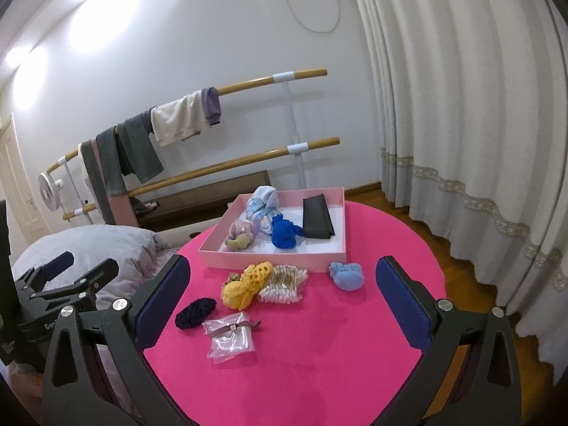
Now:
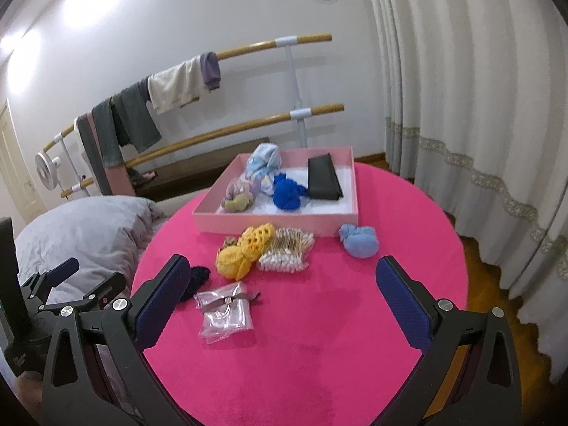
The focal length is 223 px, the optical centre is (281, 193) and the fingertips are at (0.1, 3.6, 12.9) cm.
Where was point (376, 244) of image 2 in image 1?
[362, 279]
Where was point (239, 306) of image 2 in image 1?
[242, 332]
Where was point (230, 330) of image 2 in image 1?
[235, 352]
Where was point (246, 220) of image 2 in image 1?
[247, 257]
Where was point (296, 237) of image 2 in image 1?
[291, 273]
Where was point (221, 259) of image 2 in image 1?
[226, 293]
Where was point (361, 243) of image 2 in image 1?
[348, 278]
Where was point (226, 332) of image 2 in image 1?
[231, 354]
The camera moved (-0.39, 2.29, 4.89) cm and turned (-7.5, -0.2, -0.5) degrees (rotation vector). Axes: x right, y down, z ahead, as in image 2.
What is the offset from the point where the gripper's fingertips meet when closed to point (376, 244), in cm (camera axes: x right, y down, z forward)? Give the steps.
Same point in image 1: (362, 279)
Lens distortion: significant, but it mostly cancels in the depth
Corrected for the turn = (362, 279) rotated by (7.5, 0.2, 0.5) degrees = (359, 248)
Parallax in x = 359 − 376 = -17 px
Pixels from centre = 359 − 281 = 78 px
Depth = (focal length × move right − pixels from centre × move ahead) / parallax = (223 × (-0.39) − 78 × 4.89) / (-17) = (-86.97 − 381.42) / (-17) = -468.39 / (-17) = 27.6 cm
Right of the camera ≈ 12.9 cm
Down from the camera ≈ 6.8 cm
From the fingertips = (right, down, depth) − fingertips = (12.9, 6.8, 27.6) − (0.1, 3.6, 12.9) = (12.8, 3.2, 14.7) cm
Between the fingers? no
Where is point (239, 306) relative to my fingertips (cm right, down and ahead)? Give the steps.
Same point in image 1: (242, 332)
Lens distortion: too large to triangulate
Depth by eye ≈ 25.1 cm
Right of the camera ≈ -5.3 cm
Down from the camera ≈ 14.2 cm
From the fingertips = (right, down, depth) − fingertips = (-5.3, 14.2, 25.1) − (0.1, 3.6, 12.9) = (-5.4, 10.6, 12.2) cm
Between the fingers? no
